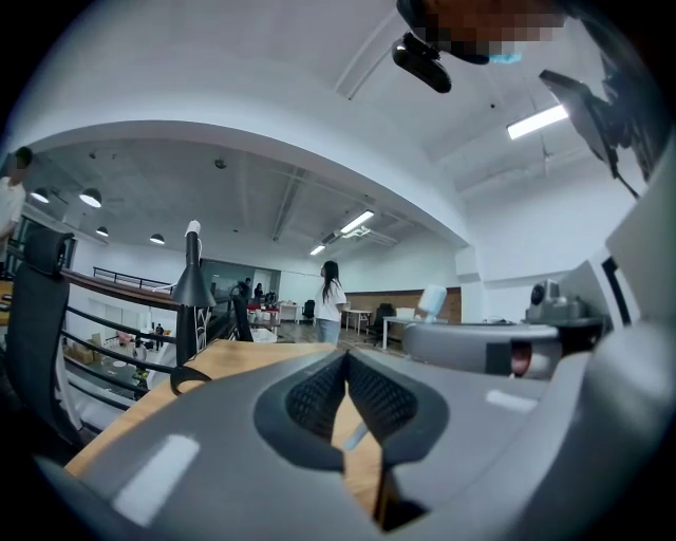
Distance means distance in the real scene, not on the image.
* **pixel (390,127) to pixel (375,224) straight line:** 2.60 m
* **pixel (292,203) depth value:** 3.59 m
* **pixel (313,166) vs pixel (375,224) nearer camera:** pixel (313,166)
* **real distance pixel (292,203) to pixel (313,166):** 2.70 m
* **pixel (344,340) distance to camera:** 3.90 m
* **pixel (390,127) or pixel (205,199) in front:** pixel (390,127)
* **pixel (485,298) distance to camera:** 2.23 m
